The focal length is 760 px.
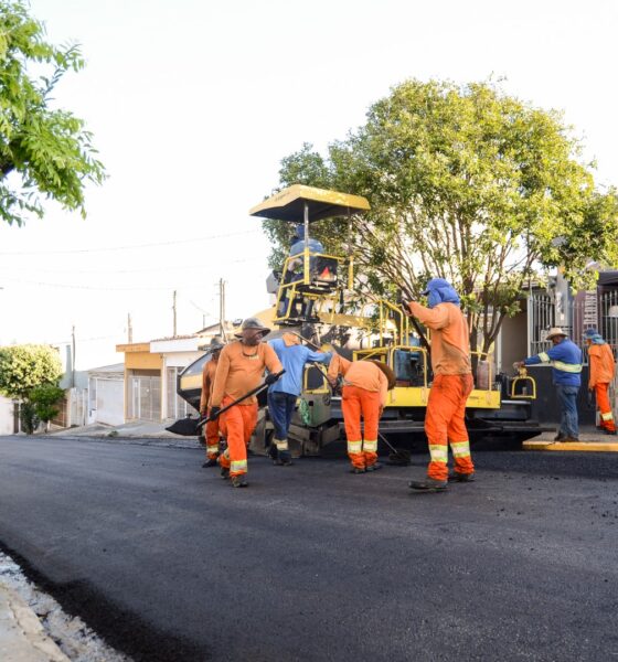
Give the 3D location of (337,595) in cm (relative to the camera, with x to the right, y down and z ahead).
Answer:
(15, 137, 393)

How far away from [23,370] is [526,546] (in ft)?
135

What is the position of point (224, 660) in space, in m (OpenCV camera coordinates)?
(-0.37, 1.45, 3.32)

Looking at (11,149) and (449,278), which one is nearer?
(11,149)

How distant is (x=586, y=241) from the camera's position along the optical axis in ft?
44.0

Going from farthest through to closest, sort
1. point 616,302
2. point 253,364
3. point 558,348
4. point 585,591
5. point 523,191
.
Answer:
1. point 616,302
2. point 523,191
3. point 558,348
4. point 253,364
5. point 585,591

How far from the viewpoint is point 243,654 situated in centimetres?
336

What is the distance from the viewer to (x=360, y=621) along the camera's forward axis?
11.6 ft

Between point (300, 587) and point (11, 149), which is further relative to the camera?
point (11, 149)

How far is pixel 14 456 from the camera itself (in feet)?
48.4

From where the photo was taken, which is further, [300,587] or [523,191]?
[523,191]

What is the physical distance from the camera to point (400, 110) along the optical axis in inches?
557

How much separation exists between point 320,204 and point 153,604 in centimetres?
795

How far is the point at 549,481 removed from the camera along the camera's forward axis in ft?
23.0

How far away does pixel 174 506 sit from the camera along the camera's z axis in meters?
6.79

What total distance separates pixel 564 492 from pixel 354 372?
277 cm

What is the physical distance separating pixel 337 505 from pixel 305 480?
1581 mm

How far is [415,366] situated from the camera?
10312mm

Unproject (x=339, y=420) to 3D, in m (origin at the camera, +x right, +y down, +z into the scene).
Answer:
(0.38, 1.12, 9.39)

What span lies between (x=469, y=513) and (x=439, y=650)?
2.47 metres

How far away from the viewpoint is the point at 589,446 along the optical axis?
33.1 ft

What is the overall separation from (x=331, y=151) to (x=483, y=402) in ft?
22.3

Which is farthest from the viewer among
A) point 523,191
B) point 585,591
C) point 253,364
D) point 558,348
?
point 523,191
